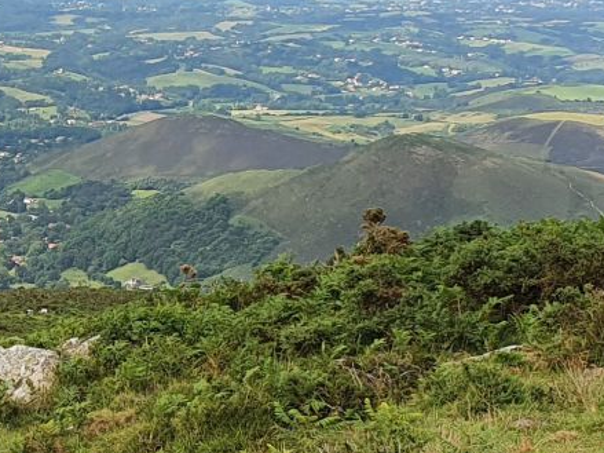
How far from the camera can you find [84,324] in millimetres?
18098

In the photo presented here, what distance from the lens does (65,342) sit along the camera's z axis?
16900 millimetres

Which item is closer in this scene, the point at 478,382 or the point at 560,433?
the point at 560,433

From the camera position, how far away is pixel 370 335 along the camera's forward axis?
49.4 feet

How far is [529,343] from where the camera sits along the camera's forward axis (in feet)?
44.4

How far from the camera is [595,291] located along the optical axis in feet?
47.8

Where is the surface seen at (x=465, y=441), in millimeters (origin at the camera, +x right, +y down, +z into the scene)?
(1197, 1662, 10223)

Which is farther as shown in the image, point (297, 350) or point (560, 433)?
point (297, 350)

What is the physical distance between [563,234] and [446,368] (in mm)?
5434

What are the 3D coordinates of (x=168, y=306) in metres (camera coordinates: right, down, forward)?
(-1.93, 1.13, 17.88)

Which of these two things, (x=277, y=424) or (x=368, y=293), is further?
(x=368, y=293)

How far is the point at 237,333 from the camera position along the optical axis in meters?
15.6

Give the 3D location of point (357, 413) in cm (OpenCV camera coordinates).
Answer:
(44, 168, 1165)

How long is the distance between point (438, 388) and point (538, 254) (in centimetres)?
439

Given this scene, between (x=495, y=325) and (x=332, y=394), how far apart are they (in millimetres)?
2976

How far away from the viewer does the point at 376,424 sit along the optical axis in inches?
406

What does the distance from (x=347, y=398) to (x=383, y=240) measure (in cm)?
784

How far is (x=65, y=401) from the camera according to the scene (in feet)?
45.4

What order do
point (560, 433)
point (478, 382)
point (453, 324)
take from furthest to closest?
point (453, 324) > point (478, 382) > point (560, 433)

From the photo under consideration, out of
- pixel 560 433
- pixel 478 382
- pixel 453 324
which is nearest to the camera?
pixel 560 433

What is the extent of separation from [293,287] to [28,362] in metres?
4.29

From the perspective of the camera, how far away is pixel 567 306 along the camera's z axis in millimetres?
14258

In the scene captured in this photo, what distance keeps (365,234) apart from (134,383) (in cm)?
782
